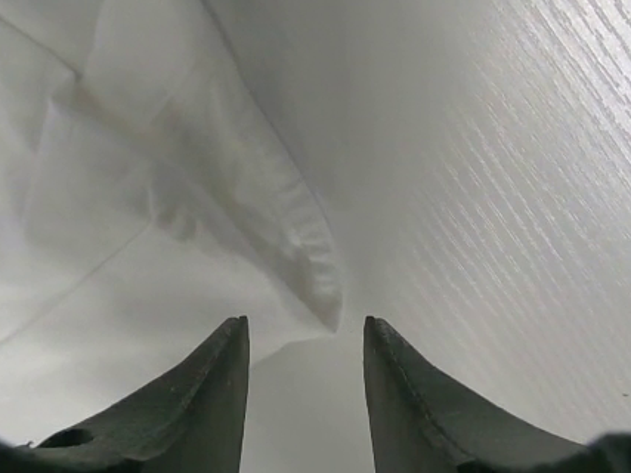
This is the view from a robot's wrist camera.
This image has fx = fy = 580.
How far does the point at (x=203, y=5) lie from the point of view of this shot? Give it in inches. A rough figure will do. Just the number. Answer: 6
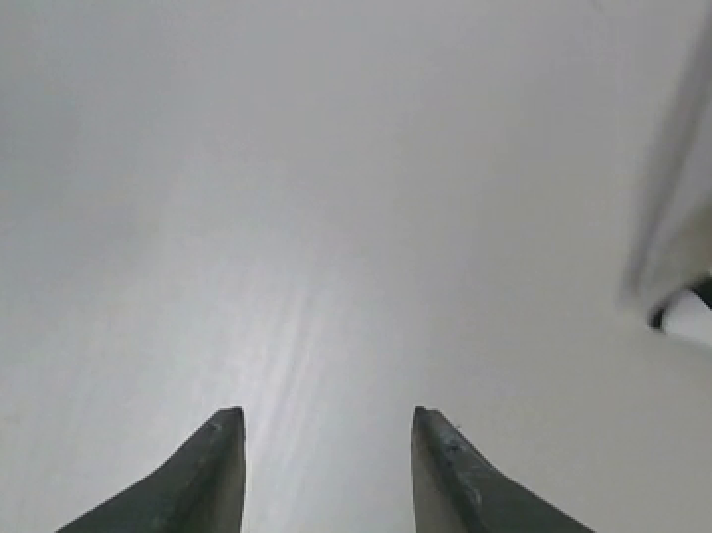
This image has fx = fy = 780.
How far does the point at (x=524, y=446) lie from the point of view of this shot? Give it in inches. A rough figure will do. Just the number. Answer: 11
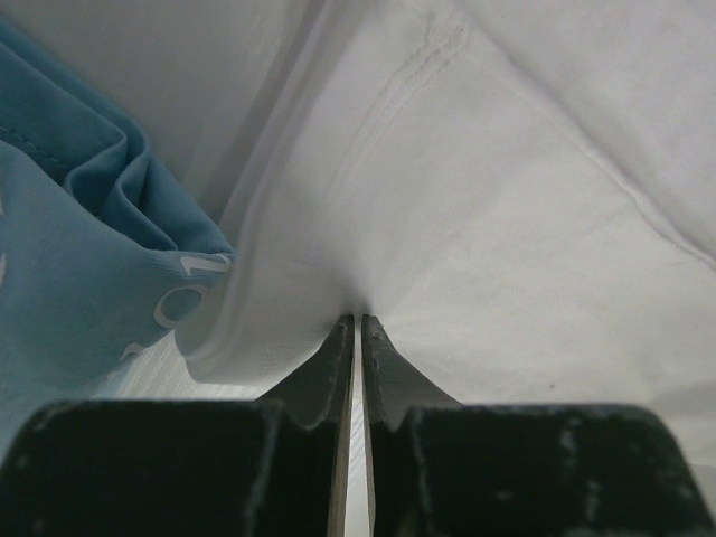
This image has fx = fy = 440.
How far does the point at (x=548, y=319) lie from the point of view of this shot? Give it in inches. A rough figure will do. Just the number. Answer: 7
